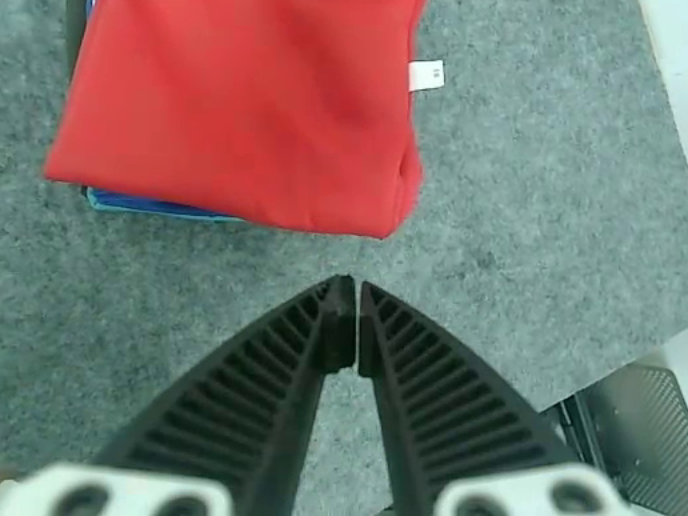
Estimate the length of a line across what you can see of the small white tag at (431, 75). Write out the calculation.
True size ~ 1.6 cm
Endpoints: (408, 77), (444, 75)
Apparent size = sqrt((444 - 408)**2 + (77 - 75)**2) = 36 px
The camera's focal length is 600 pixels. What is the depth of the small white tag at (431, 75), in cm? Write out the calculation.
Depth = focal length * true size / apparent size = 600 * 1.6 / 36 = 26.7 cm
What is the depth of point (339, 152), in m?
0.261
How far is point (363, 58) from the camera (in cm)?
26.7
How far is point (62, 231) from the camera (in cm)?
27.6
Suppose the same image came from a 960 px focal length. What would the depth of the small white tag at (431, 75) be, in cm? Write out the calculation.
Depth = focal length * true size / apparent size = 960 * 1.6 / 36 = 42.7 cm
